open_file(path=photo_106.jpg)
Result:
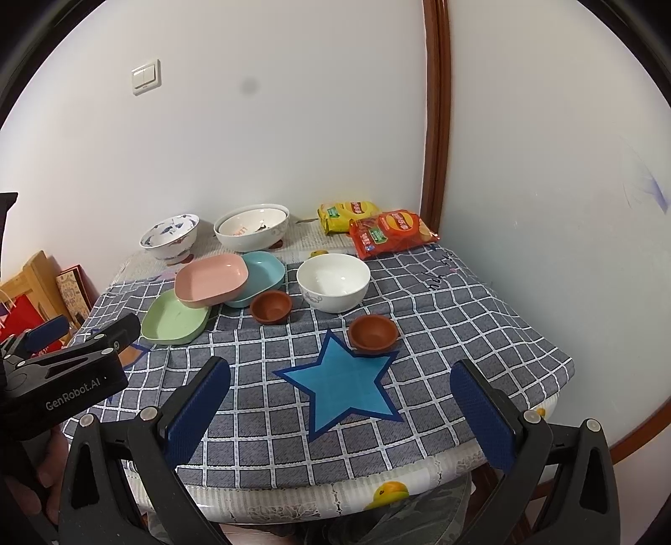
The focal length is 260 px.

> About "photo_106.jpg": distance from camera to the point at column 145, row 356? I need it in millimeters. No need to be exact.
That's 336 mm.
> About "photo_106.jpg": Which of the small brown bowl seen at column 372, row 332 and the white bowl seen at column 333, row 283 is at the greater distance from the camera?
The white bowl is further.
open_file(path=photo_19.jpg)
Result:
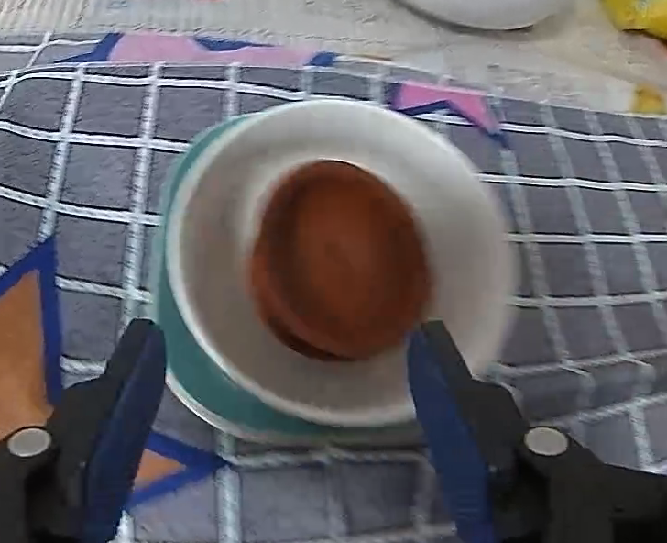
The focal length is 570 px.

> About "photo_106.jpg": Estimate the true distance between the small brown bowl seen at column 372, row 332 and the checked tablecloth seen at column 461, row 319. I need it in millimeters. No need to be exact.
roughly 165 mm
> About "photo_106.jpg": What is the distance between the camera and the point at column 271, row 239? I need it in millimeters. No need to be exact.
Somewhere near 575 mm.
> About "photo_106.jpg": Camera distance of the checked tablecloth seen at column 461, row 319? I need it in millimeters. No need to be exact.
Close to 412 mm.
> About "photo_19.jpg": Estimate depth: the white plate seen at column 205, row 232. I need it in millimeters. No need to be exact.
The white plate seen at column 205, row 232 sits about 185 mm away.
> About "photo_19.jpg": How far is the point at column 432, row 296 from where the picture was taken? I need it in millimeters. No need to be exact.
Roughly 217 mm from the viewpoint.
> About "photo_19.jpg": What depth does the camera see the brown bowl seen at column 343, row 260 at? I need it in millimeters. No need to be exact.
I'd estimate 217 mm.
